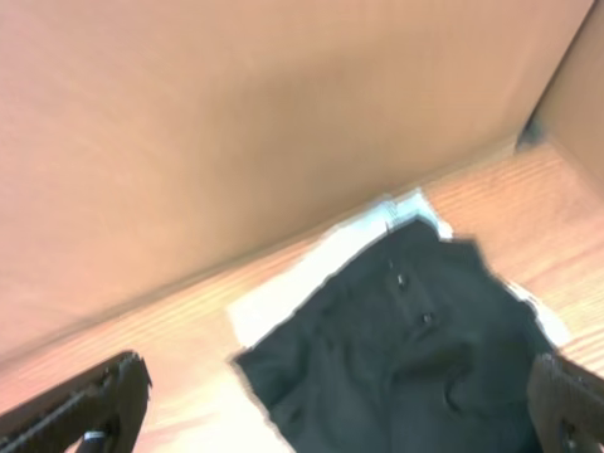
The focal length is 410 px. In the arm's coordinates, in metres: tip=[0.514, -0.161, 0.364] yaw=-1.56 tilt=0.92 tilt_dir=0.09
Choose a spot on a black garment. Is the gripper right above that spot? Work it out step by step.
Black garment: pixel (389, 371)
Where the gripper would land: (370, 419)
Gap right in the image ≈ 0.016 m
Gap up in the image ≈ 0.037 m
Image right, in the arm's axes = (cos(yaw), sin(yaw)) = (cos(-1.56), sin(-1.56)) = (0.011, -1.000)
Image up, in the arm's axes = (-sin(yaw), cos(yaw)) = (1.000, 0.011)
Move = gap right × image right + gap up × image up = 0.016 × (0.011, -1.000) + 0.037 × (1.000, 0.011) = (0.037, -0.016) m
Target = tip + move = (0.514, -0.161) + (0.037, -0.016) = (0.551, -0.177) m
Distance to move = √(0.037² + (-0.016)²) = 0.040 m
Lined up (within 0.02 m)? 0.040 ≥ 0.02, so no
